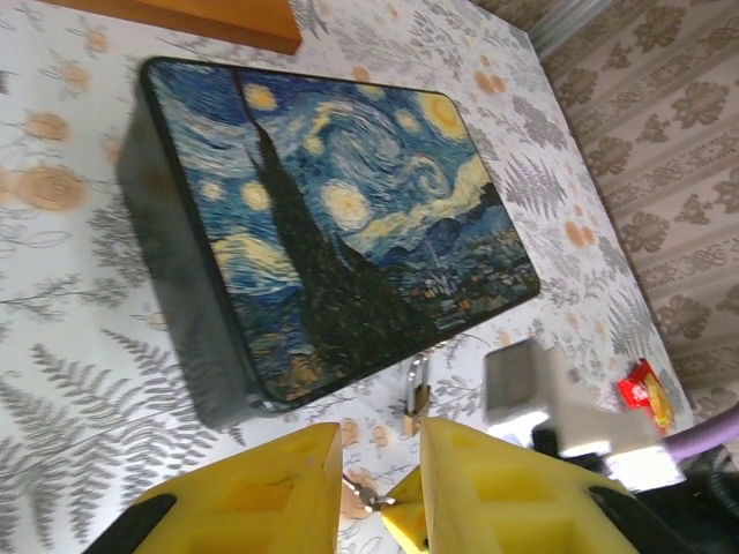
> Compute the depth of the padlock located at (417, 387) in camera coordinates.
The padlock located at (417, 387) sits about 0.316 metres away.
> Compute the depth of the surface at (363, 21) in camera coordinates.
The surface at (363, 21) sits about 0.489 metres away.
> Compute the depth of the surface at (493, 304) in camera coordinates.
The surface at (493, 304) sits about 0.296 metres away.
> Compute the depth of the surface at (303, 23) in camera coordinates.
The surface at (303, 23) sits about 0.425 metres away.
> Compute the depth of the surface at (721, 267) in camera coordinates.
The surface at (721, 267) sits about 0.634 metres away.
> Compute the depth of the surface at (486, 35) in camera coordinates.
The surface at (486, 35) sits about 0.678 metres away.
